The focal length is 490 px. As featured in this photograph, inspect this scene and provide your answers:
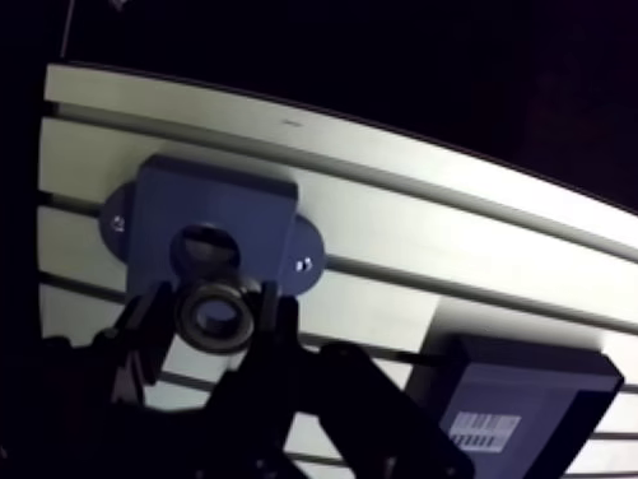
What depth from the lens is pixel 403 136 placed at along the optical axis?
23.5cm

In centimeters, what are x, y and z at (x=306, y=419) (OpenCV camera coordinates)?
(-0.8, 11.6, 30.0)

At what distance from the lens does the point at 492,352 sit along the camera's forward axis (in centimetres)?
26.3

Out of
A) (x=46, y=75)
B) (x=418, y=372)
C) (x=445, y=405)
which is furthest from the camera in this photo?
(x=418, y=372)

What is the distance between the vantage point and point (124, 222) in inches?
9.27

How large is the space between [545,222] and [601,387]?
119 mm

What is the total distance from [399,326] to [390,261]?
42mm

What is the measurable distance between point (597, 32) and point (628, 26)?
0.023 meters

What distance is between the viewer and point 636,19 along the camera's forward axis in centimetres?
21.3

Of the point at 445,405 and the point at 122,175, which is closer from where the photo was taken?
the point at 122,175

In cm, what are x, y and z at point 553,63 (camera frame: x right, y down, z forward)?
(12.3, -9.3, 22.3)

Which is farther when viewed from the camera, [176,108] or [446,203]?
[446,203]

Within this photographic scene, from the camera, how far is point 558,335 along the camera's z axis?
28.5 centimetres

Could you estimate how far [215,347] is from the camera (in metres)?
0.173

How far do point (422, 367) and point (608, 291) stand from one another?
0.132 meters

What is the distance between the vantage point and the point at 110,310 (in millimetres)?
266

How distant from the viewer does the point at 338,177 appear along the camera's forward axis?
24.2cm

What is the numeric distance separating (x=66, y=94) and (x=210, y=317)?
142 mm

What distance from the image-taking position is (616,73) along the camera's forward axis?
0.225 m

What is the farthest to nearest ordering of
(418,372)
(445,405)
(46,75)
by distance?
(418,372) > (445,405) > (46,75)

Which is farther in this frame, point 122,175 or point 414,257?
point 414,257

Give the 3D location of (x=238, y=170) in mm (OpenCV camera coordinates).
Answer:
(-39, -34, 238)

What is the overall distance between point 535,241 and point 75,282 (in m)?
0.269
